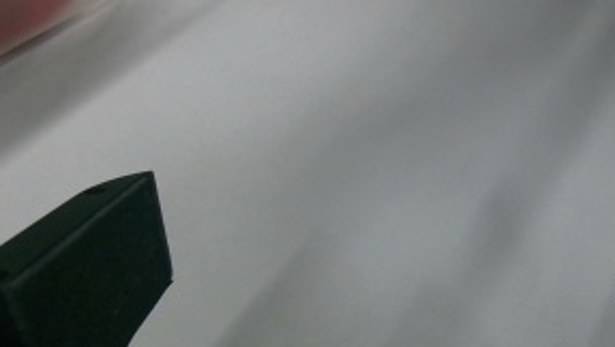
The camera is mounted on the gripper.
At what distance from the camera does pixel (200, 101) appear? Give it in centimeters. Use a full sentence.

The distance from the camera to pixel (200, 101) is 17.0 centimeters.

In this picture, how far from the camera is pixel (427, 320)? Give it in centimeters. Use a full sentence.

Relative to the camera, pixel (427, 320) sits at a depth of 12.0 centimeters.

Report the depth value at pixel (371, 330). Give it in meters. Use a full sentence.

The camera sees pixel (371, 330) at a depth of 0.120 meters.

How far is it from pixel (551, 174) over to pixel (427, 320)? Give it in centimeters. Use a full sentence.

distance from pixel (551, 174) to pixel (427, 320) is roughly 6.3 centimeters

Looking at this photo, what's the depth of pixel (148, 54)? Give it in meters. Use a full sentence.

Measured from the camera, pixel (148, 54) is 0.184 meters away.

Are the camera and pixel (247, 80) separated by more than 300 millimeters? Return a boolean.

false

